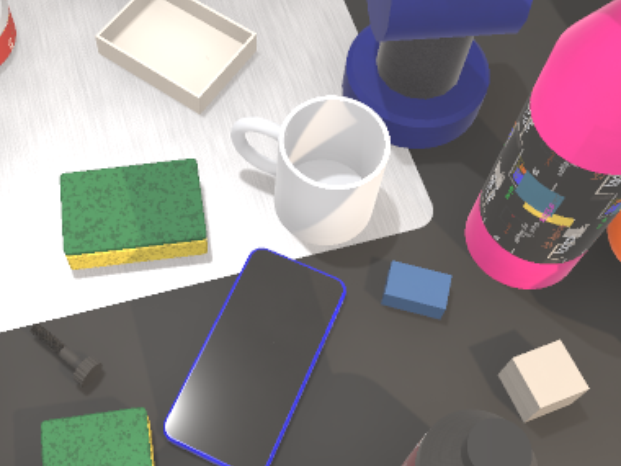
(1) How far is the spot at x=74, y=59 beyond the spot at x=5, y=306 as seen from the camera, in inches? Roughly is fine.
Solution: 4 inches
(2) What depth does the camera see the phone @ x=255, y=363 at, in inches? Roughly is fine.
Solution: 22 inches
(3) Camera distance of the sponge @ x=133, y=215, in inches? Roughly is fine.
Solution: 23 inches
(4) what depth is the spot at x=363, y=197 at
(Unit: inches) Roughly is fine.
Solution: 22 inches
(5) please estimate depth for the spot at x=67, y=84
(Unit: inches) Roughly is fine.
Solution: 26 inches
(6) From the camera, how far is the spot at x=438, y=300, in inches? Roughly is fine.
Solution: 23 inches
